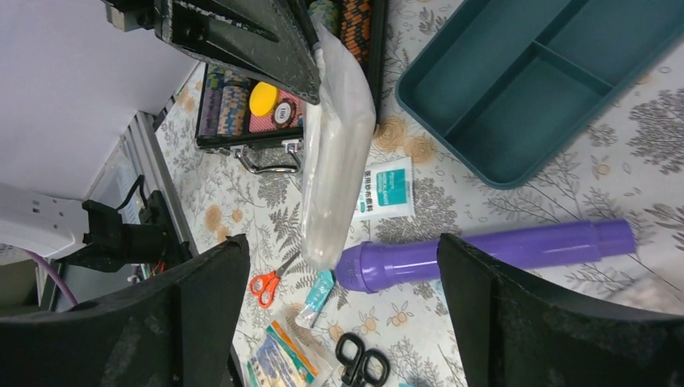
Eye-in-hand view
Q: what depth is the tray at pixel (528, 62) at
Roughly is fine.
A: 301 mm
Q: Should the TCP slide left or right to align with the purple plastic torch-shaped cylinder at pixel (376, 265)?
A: right
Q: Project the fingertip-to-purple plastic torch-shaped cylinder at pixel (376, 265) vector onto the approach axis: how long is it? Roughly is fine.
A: 72 mm
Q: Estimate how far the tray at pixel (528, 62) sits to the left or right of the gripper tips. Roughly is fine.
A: 160 mm right
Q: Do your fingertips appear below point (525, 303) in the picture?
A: no
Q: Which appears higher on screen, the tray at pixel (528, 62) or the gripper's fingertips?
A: the tray at pixel (528, 62)
